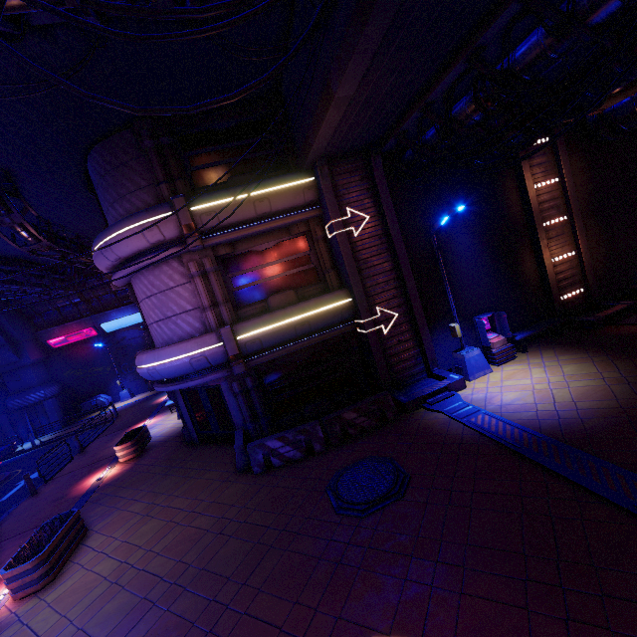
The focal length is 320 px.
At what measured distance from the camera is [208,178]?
1208cm

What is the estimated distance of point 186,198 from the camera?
1072 cm

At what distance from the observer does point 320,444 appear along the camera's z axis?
10297 millimetres

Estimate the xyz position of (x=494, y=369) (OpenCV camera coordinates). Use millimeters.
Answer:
(6722, 1961, 12188)

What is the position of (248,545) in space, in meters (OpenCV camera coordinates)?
(-1.61, 5.21, 7.30)

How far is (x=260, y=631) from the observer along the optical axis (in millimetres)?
5320

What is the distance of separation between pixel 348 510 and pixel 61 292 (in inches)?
986

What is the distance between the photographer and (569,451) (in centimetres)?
692

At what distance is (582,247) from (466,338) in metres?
6.95

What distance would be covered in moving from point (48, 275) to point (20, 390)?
1402cm

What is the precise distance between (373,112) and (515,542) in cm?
1050

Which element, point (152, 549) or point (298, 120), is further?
point (298, 120)

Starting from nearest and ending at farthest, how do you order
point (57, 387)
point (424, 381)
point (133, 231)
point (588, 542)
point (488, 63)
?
1. point (588, 542)
2. point (488, 63)
3. point (133, 231)
4. point (424, 381)
5. point (57, 387)

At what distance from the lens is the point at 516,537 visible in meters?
5.50

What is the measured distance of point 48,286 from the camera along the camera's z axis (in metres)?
20.8

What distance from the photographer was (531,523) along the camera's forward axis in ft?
18.6

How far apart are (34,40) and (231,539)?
503 inches

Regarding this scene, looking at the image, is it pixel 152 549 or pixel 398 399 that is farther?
pixel 398 399

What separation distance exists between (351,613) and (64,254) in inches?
677

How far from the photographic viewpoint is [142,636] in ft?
19.4

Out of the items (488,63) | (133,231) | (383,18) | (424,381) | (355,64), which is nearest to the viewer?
(383,18)

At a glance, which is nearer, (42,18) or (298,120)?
(42,18)

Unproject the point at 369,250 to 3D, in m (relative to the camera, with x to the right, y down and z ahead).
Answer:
(1.96, -2.61, 12.19)
